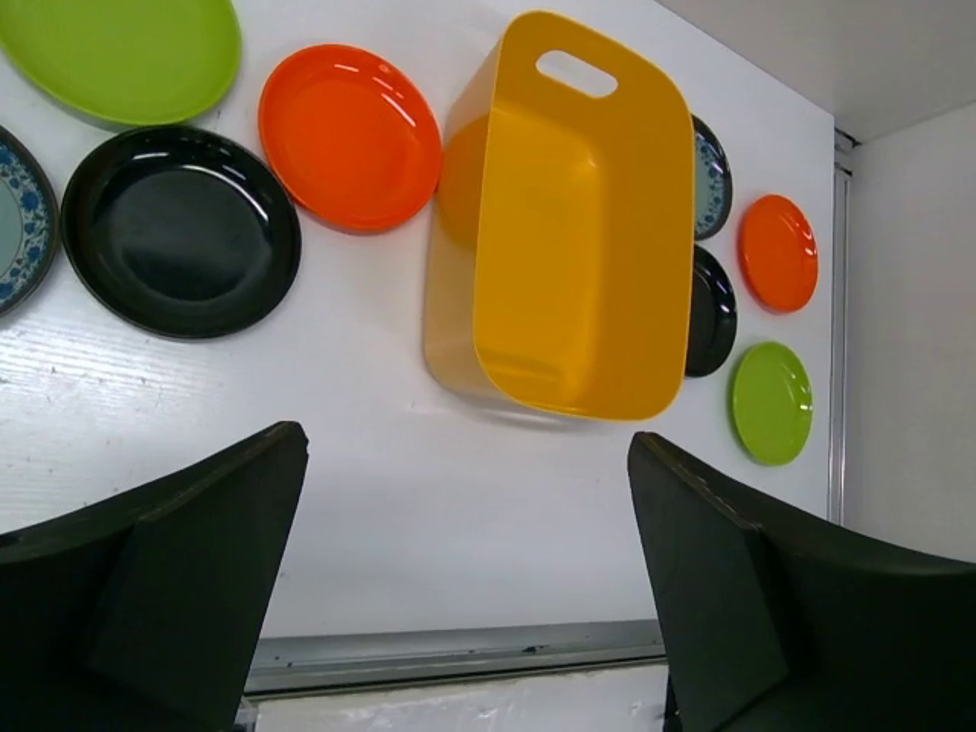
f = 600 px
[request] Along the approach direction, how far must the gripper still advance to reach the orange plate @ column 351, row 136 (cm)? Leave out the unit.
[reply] 37.8
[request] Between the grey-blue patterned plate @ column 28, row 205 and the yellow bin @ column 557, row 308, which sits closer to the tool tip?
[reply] grey-blue patterned plate
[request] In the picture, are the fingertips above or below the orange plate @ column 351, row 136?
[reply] below
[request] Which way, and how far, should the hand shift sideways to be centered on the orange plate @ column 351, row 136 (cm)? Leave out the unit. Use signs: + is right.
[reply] -11.0
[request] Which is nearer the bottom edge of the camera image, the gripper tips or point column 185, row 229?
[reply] the gripper tips
